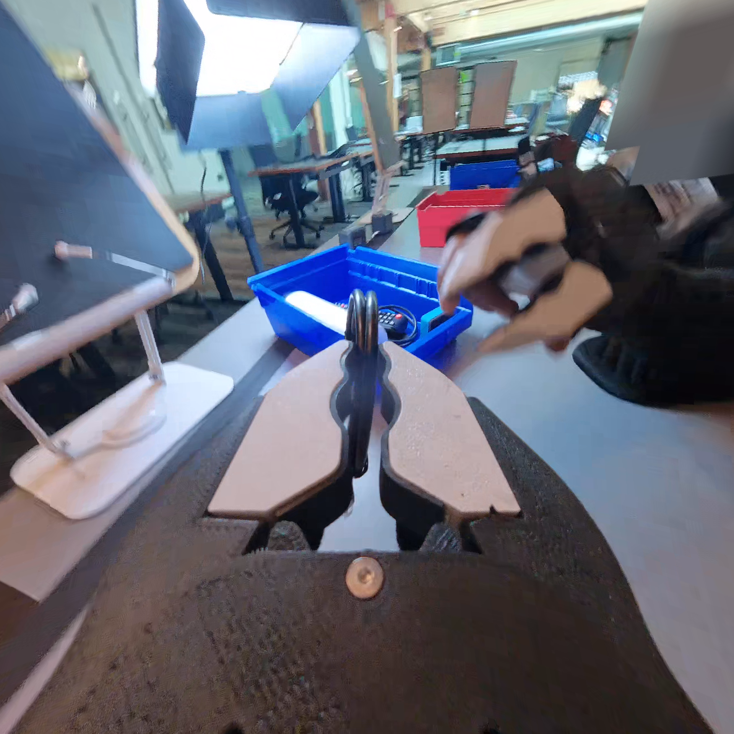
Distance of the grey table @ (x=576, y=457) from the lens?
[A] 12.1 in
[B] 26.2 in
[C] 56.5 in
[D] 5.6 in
A
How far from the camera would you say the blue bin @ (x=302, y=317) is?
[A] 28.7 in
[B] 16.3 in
B
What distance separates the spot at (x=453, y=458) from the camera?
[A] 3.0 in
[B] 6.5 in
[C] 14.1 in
A
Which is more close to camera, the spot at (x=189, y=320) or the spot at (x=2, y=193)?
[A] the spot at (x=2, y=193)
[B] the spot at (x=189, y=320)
A
